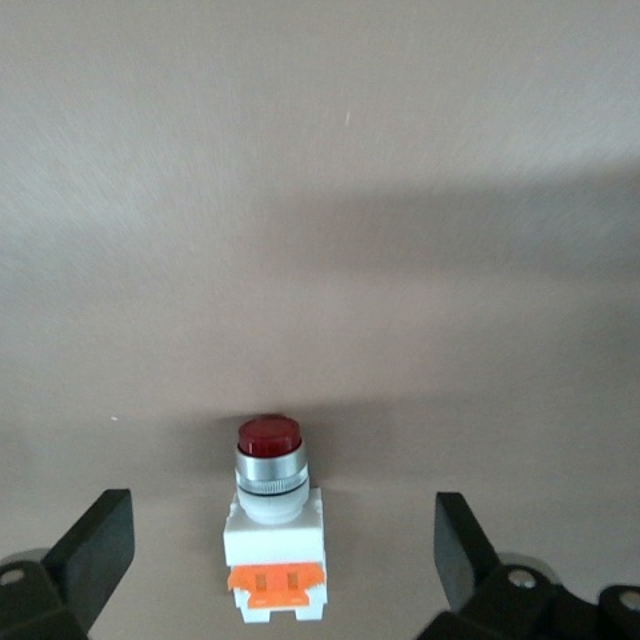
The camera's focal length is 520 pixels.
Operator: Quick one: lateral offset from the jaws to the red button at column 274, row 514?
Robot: 0.5 cm left
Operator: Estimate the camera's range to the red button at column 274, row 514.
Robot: 18.7 cm
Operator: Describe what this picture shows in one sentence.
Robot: A push button with a red cap, a silver collar and a white and orange base lies on a plain greyish-beige surface between two black gripper fingers.
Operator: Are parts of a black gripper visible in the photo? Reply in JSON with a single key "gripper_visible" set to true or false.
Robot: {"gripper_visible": true}
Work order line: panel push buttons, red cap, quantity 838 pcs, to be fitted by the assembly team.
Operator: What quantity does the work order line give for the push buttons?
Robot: 838 pcs
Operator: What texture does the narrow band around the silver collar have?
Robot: Fine ridges
